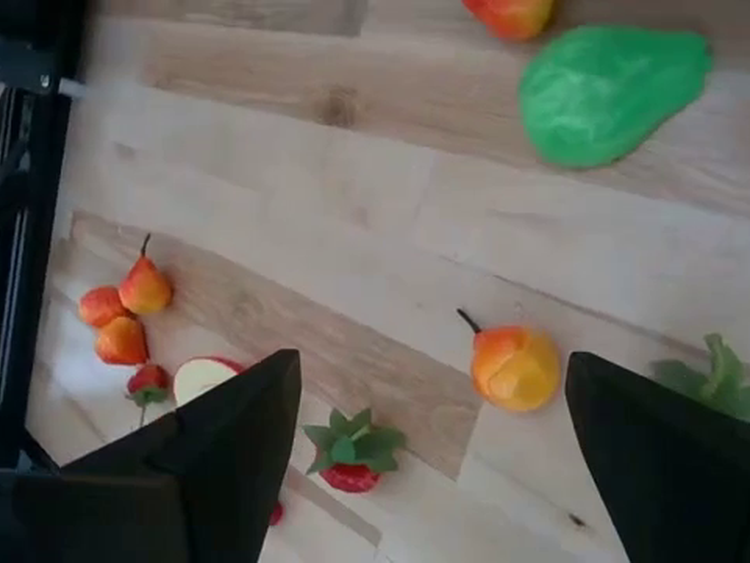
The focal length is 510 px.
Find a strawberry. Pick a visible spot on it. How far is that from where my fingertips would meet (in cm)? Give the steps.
Where the fingertips would meet: pixel (436, 369), depth ≈ 10.9 cm
Strawberry: pixel (357, 444), depth ≈ 21.6 cm
Forward = object depth - fingertip depth = 21.6 - 10.9 = 10.7 cm
Right of the fingertips ≈ -2.3 cm
Down from the fingertips ≈ 5.0 cm
Distance = sqrt(forward^2 + right^2 + down^2) = sqrt(10.7^2 + (-2.3)^2 + 5.0^2) = 12.0 cm
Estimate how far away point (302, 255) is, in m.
0.268
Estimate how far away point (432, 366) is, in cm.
22.5
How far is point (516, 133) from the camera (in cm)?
20.2
